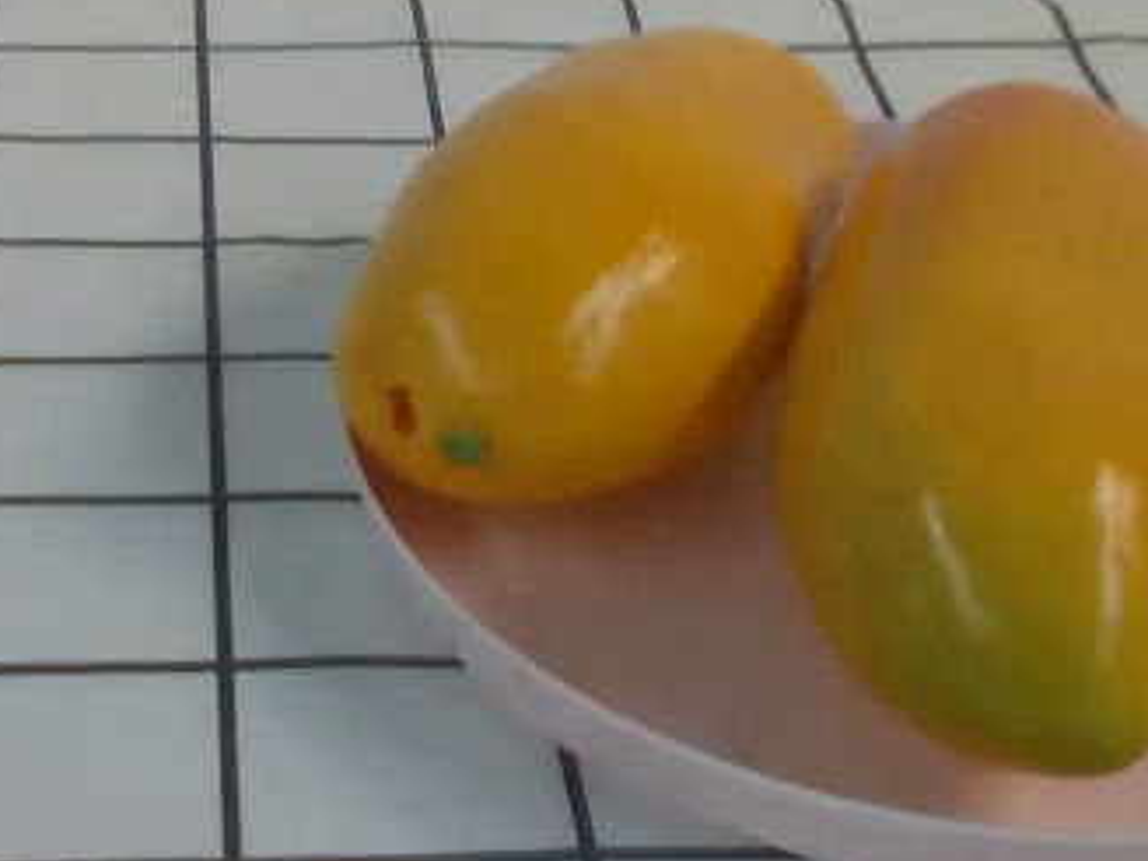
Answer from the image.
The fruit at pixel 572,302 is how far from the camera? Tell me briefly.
It's about 11.7 inches away.
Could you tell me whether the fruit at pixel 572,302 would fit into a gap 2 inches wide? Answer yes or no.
no
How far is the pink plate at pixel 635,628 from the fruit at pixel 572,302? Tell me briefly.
My estimate is 2.0 inches.
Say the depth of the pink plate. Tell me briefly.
Roughly 12.6 inches from the viewpoint.
